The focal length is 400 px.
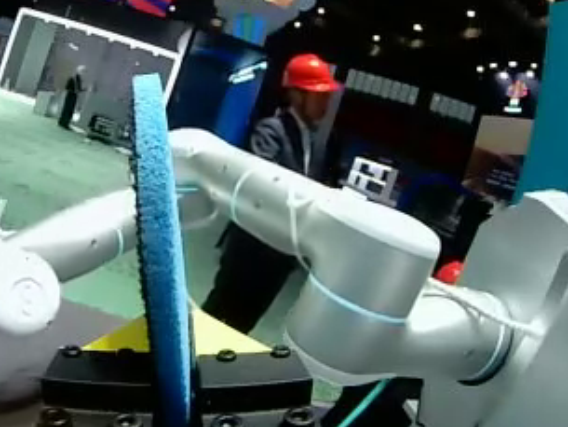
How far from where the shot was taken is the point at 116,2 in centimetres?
600.6

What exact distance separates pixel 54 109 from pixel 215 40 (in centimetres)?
328.4

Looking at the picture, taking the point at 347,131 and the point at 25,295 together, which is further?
the point at 347,131

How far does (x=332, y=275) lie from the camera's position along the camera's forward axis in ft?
1.264

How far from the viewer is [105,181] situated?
469.5 cm

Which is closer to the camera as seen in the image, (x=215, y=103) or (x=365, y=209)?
(x=365, y=209)

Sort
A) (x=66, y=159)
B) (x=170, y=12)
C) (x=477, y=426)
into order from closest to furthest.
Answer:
(x=477, y=426)
(x=66, y=159)
(x=170, y=12)

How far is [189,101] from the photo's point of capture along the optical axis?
6587 millimetres

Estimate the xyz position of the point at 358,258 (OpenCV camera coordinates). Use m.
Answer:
(0.072, 0.043, 0.373)

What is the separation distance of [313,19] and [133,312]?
603.4 centimetres

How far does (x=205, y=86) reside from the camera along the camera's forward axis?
6.559 meters

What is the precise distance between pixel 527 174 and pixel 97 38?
22.894ft

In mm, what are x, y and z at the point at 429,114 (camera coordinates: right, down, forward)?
(2614, -1624, 6464)

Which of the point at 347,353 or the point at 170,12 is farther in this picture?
the point at 170,12

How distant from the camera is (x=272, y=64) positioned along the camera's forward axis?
259.42 inches

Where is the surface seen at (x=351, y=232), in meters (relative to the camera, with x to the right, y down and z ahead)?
(0.065, 0.019, 0.380)

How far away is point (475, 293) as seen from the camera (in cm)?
44.7

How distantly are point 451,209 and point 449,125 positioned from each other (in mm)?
1889

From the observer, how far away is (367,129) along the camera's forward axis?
21.732 ft

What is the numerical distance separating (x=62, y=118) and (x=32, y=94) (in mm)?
840

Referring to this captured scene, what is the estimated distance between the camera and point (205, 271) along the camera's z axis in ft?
12.042

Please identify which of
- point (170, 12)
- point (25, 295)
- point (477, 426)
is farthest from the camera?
point (170, 12)

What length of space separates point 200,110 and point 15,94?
3.667m
